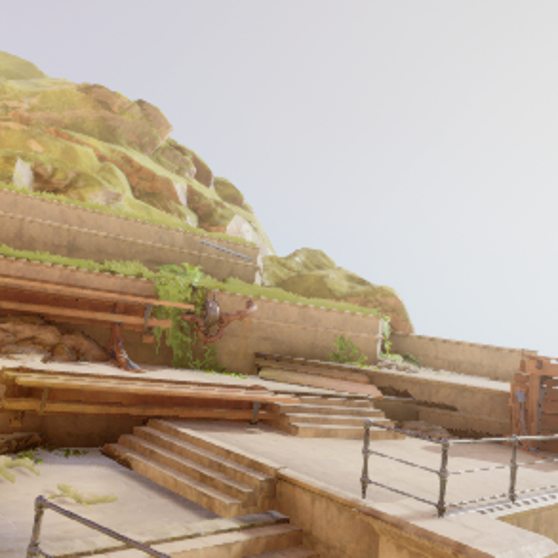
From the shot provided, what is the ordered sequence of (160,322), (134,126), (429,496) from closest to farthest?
(429,496) → (160,322) → (134,126)

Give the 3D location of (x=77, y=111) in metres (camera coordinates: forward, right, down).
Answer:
(25.61, -9.13, -7.57)

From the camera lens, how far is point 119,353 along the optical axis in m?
13.2

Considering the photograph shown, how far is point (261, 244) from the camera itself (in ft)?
93.5

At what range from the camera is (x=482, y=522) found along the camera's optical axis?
812cm

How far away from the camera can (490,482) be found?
11.4m

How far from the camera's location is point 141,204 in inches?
807

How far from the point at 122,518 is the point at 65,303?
21.1 feet

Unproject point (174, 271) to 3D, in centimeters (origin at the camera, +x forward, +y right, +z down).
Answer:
(1575, -282, -25)

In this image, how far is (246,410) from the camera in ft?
41.4

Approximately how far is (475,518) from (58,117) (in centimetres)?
2263

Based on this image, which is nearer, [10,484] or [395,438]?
[10,484]

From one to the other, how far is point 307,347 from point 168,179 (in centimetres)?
1085

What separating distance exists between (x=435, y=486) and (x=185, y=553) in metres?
4.48

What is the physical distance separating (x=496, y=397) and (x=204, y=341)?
7191mm

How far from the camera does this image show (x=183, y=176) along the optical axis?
28227 mm

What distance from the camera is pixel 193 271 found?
641 inches

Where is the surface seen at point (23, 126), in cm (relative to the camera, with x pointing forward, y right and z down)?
(2252, -1027, -612)

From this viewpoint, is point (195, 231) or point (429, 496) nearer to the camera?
point (429, 496)

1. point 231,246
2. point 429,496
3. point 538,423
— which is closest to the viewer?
point 429,496

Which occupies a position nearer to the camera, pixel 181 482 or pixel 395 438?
pixel 181 482

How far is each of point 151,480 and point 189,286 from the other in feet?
19.3

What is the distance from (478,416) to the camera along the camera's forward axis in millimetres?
16333
